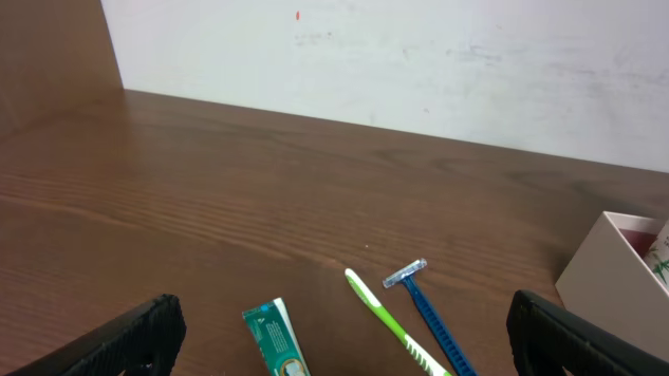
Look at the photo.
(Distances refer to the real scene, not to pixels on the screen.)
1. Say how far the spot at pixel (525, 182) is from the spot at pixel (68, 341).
0.545 metres
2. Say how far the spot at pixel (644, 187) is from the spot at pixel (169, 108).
0.786 metres
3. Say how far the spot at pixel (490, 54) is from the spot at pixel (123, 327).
0.570 metres
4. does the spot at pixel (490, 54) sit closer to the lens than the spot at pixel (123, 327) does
no
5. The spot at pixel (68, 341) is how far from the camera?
0.248 metres
